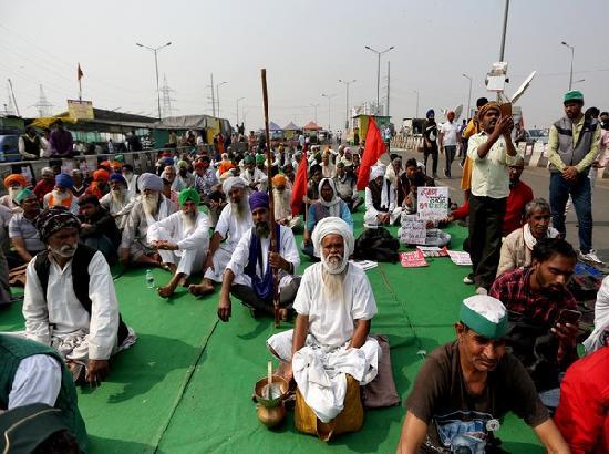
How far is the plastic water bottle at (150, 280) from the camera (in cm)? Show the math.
Edge pixels: (148, 268), (151, 288)
Real size ≈ 26.0 cm
Apparent size = √((151 − 148)² + (288 − 268)²) = 20 px
Focal length ≈ 410 px
Distance from the camera = focal length × real size / apparent size = 410 × 26.0 / 20 = 533.0 cm
